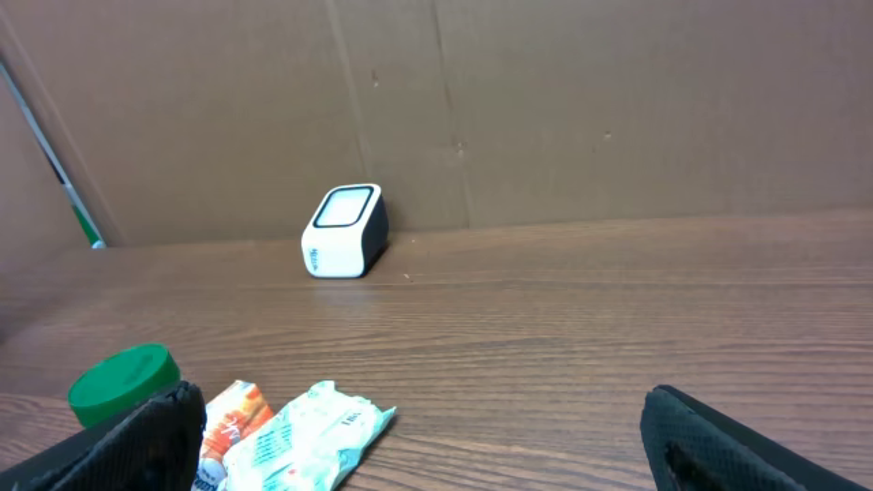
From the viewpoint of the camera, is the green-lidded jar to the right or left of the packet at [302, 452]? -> left
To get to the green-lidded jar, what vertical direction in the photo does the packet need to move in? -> up
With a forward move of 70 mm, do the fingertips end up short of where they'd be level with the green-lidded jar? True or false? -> True.
